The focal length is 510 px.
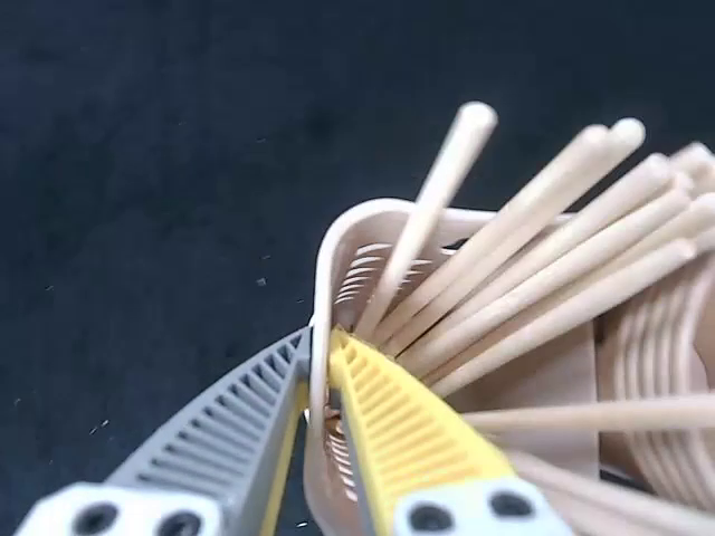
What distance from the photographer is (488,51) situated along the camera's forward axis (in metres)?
0.318

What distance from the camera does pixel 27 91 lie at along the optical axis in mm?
322

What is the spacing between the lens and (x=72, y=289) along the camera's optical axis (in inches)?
11.50

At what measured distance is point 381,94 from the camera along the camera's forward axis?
12.31 inches

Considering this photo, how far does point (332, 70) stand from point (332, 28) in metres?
0.030

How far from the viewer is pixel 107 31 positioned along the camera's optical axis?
32.6 centimetres

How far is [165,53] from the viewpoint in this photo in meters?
0.322

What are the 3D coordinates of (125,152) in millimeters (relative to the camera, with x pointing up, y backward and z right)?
(66, -309, -133)

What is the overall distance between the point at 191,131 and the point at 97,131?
0.191 ft

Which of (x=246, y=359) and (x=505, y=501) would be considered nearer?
(x=505, y=501)

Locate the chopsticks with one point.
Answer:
[536, 257]

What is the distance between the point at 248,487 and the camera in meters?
0.080

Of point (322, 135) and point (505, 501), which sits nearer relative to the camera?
point (505, 501)

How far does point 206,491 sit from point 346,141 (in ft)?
0.829

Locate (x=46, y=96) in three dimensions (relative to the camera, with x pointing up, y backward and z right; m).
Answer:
(0.104, -0.320, -0.188)

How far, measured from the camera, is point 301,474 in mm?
268

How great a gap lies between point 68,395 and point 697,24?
43.8cm
